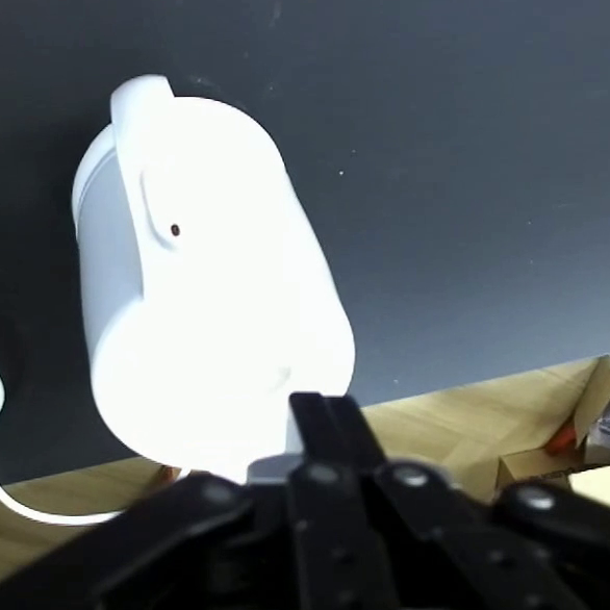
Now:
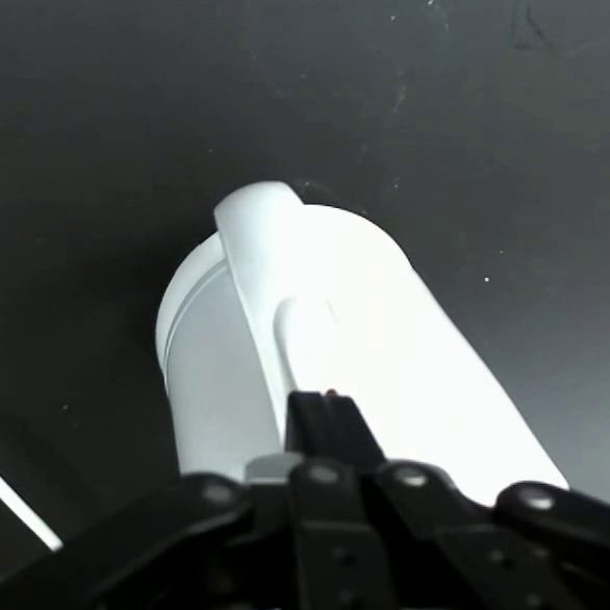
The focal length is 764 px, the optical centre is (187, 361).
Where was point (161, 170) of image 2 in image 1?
[81, 58]
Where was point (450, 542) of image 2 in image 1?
on the gripper
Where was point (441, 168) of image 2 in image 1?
[308, 76]
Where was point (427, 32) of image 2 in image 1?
out of view
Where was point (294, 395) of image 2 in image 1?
moved
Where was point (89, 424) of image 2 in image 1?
[14, 270]
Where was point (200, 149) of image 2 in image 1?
[113, 43]
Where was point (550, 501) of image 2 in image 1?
on the gripper
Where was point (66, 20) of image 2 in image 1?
out of view
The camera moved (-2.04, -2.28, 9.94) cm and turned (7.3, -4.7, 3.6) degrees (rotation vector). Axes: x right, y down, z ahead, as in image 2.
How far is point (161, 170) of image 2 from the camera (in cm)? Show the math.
In image 1: (81, 58)
Lens distortion: small
With the camera's turn undone = (81, 58) rotated by (-7.3, 4.7, -3.6) degrees = (132, 173)
Parallax in x = 132 - 161 = -29 px
Pixels from centre = 132 - 187 = -55 px
Depth = (focal length · move right - pixels from centre · move ahead) / parallax = (764 · (-2.04) - (-55) · 9.94) / (-29) = (-1558.56 - (-546.7)) / (-29) = -1011.86 / (-29) = 34.9 cm
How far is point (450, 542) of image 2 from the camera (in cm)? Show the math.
In image 1: it moves with the camera, so can't triangulate
Depth by eye ≈ 10.2 cm
